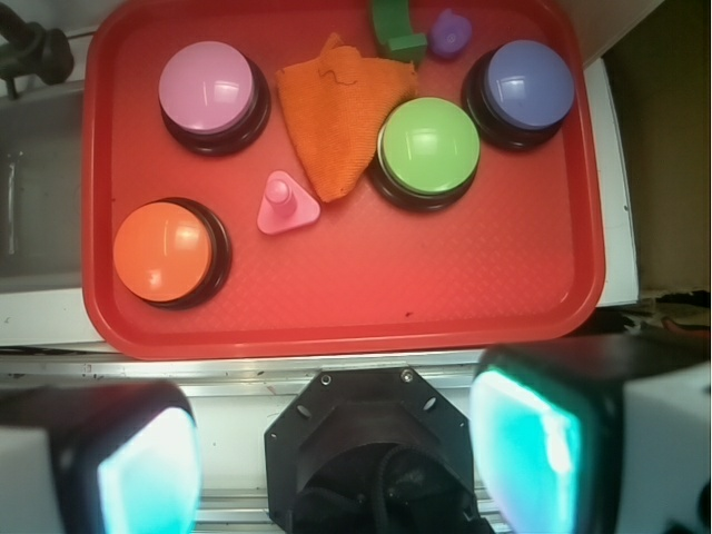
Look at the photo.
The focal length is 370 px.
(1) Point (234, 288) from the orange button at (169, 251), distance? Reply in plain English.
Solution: The vector from point (234, 288) to the orange button at (169, 251) has a length of 5.5 cm.
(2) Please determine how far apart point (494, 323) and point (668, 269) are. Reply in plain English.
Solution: Going straight from point (494, 323) to point (668, 269) covers 15.5 cm.
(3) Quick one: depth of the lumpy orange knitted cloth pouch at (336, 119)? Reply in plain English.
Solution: The z-distance from the camera to the lumpy orange knitted cloth pouch at (336, 119) is 25.2 cm.
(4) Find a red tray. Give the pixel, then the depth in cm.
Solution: (466, 288), 29.2 cm
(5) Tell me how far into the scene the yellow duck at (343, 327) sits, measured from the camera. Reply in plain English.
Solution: I can't answer that: there isn't a yellow duck in the photo.
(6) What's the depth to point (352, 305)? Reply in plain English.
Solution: Point (352, 305) appears at a camera distance of 28.8 cm.
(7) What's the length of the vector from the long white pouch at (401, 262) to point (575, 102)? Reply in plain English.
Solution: I can't find the long white pouch in this picture.
